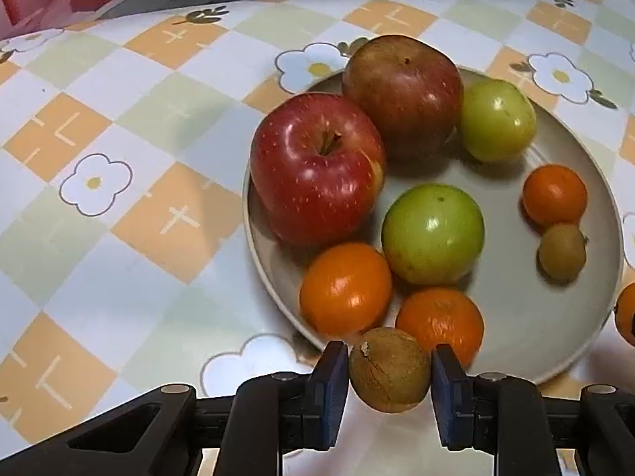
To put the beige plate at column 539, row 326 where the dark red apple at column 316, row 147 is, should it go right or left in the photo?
left
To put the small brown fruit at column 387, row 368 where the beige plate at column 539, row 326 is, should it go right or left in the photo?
right
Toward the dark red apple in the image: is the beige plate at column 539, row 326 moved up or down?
up
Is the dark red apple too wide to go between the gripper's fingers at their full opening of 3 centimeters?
yep
